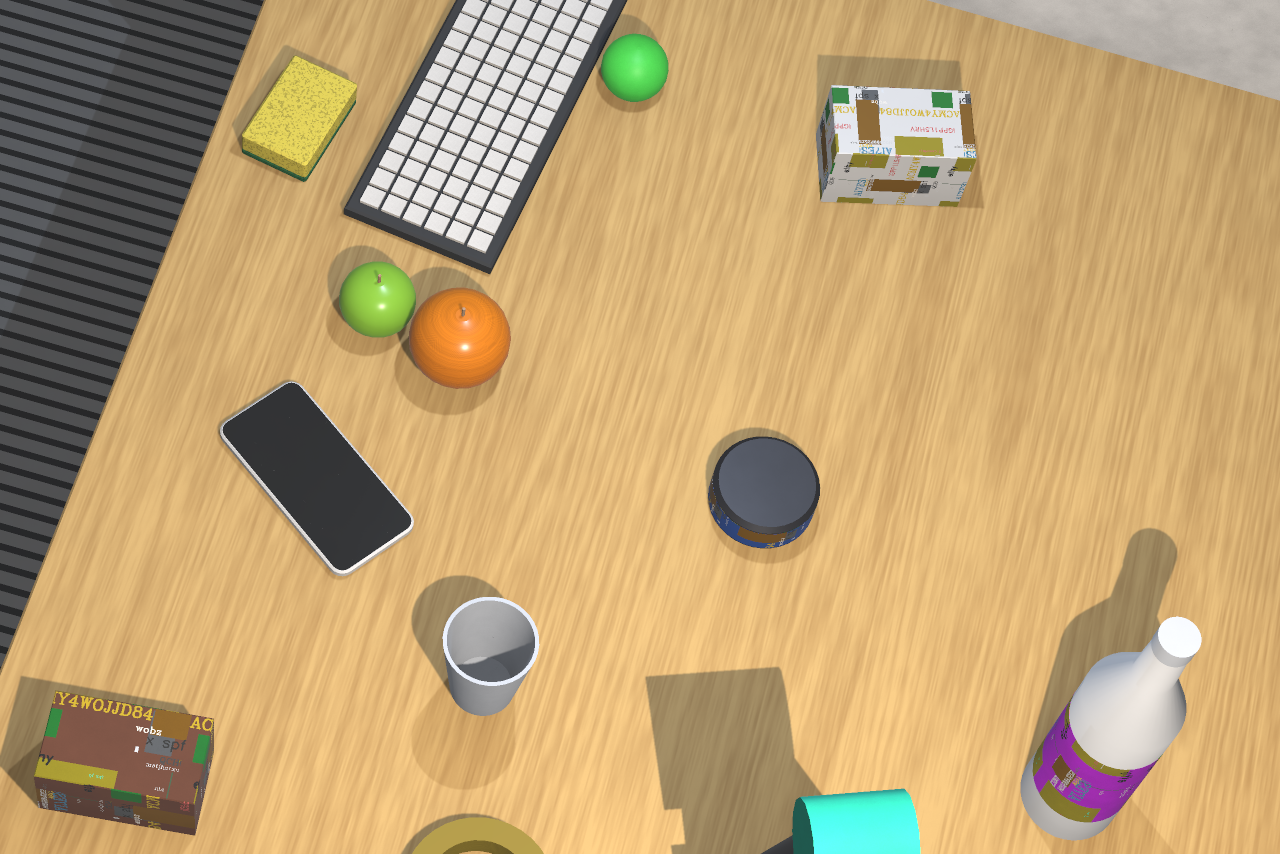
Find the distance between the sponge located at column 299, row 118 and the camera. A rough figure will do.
244 cm
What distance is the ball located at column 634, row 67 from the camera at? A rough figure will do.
248 cm
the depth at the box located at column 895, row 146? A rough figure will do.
244 cm
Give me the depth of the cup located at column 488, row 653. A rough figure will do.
227 cm
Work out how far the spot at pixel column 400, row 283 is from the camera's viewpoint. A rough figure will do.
236 cm
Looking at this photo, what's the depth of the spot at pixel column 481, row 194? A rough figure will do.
244 cm
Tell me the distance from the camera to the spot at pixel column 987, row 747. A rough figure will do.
229 cm
